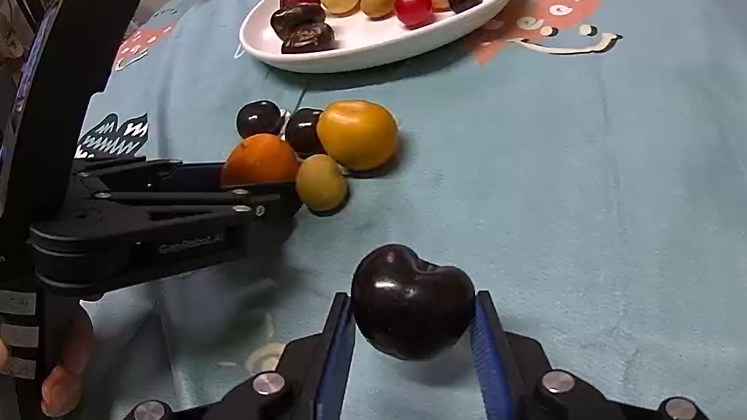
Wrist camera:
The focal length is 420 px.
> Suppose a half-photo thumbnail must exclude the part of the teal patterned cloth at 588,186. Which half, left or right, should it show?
left
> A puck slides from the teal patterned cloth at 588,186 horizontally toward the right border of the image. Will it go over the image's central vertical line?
no
